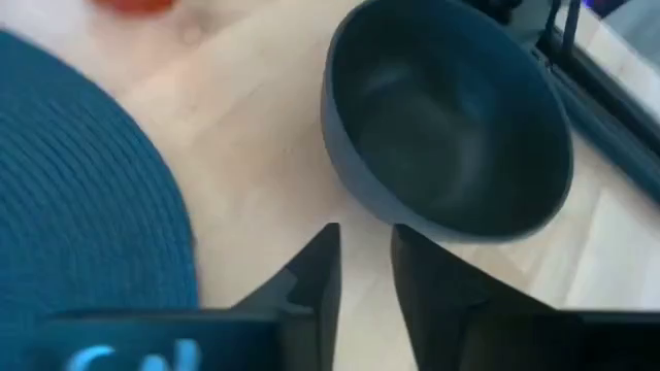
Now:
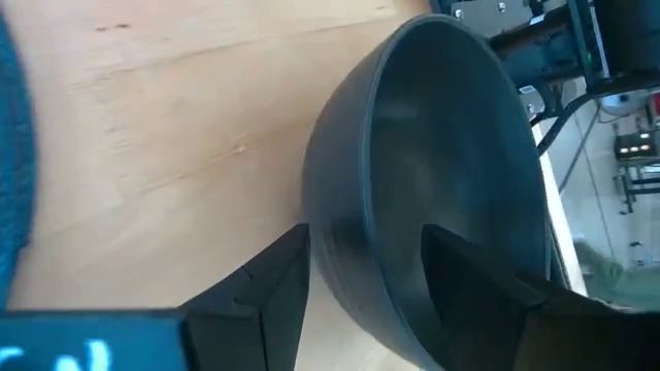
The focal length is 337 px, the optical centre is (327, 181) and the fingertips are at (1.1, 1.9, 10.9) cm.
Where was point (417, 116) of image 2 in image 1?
[408, 73]
